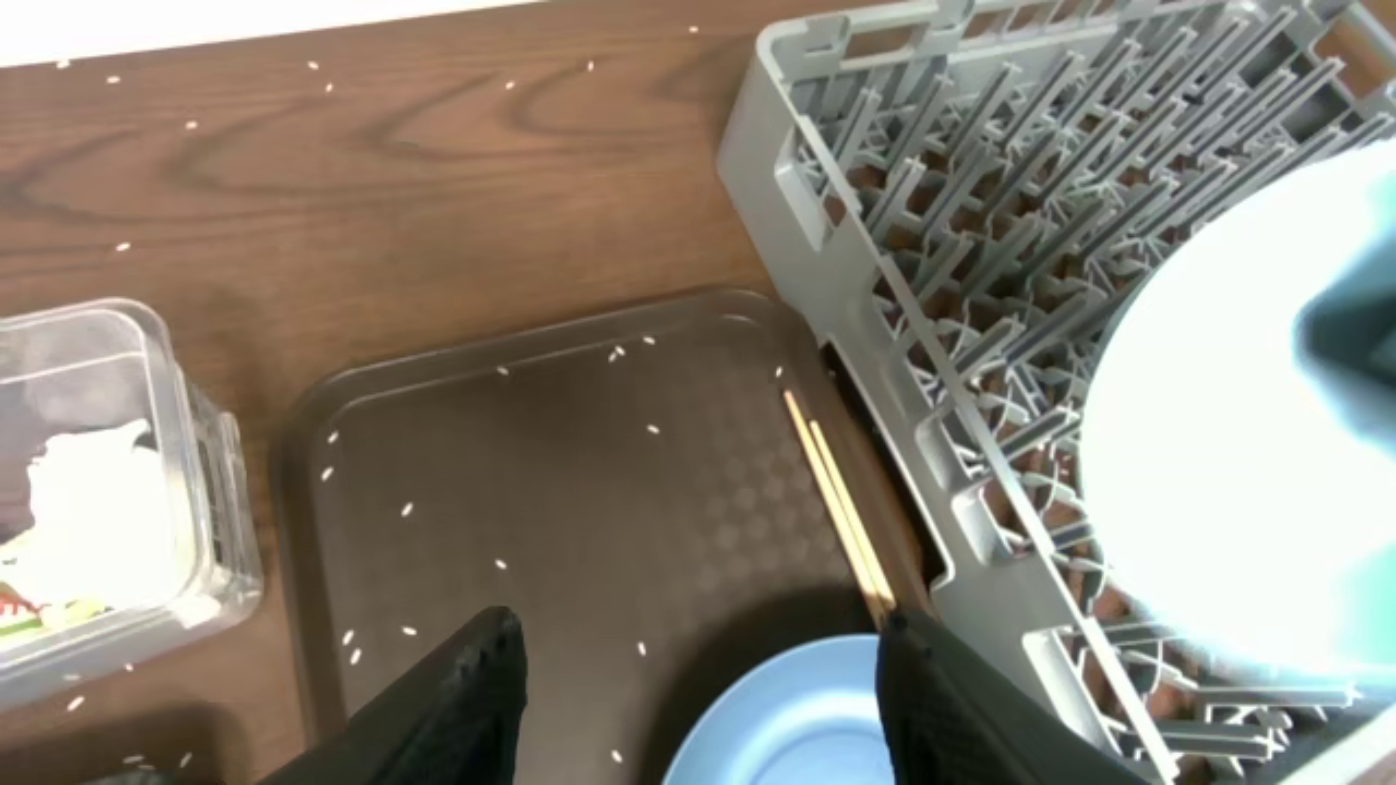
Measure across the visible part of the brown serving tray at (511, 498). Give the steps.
Real size ≈ 30.9 cm
Edges: (292, 622), (884, 491)
Size in the image = √((884 − 292)² + (622 − 491)²) = 606 px
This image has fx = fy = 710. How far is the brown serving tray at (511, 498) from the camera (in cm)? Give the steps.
Depth = focal length × real size ÷ size in the image = 710 × 30.9 ÷ 606 = 36.2 cm
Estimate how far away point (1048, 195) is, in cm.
50.3
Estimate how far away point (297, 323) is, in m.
0.392
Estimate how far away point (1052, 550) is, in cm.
30.6
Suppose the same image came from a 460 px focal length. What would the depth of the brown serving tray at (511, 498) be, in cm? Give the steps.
Depth = focal length × real size ÷ size in the image = 460 × 30.9 ÷ 606 = 23.5 cm
